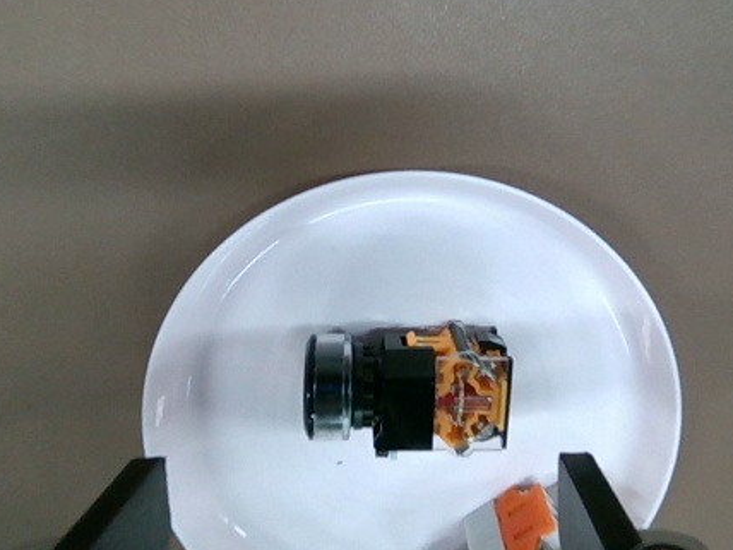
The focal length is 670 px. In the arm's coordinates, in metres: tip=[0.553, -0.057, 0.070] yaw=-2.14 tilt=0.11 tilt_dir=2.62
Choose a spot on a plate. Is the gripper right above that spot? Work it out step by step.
Plate: pixel (312, 532)
Where the gripper would land: (370, 375)
Gap right in the image ≈ -0.024 m
Gap up in the image ≈ -0.075 m
Image right, in the arm's axes = (cos(yaw), sin(yaw)) = (cos(-2.14), sin(-2.14)) = (-0.539, -0.842)
Image up, in the arm's axes = (-sin(yaw), cos(yaw)) = (0.842, -0.539)
Move = gap right * image right + gap up * image up = -0.024 * (-0.539, -0.842) + (-0.075) * (0.842, -0.539) = (-0.050, 0.061) m
Goal = tip + move = (0.553, -0.057) + (-0.050, 0.061) = (0.503, 0.004) m
Distance to move = sqrt((-0.050)^2 + 0.061^2) = 0.079 m
Lined up (within 0.02 m)? 0.079 >= 0.02, so no
